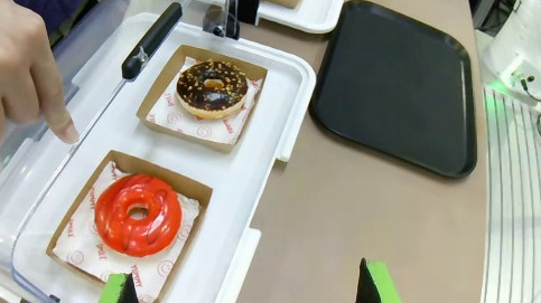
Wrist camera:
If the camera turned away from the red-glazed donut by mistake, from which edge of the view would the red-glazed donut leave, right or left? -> Left
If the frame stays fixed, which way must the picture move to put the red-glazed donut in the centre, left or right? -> Right
